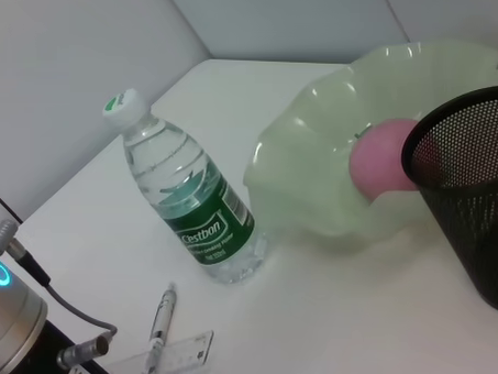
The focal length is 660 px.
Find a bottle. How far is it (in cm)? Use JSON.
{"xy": [189, 198], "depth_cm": 50.3}
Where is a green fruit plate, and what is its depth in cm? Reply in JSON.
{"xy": [320, 166], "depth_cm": 57.9}
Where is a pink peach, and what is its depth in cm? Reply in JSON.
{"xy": [382, 160], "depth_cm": 47.6}
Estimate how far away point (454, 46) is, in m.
0.530
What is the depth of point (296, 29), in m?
0.785
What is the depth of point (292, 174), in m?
0.570
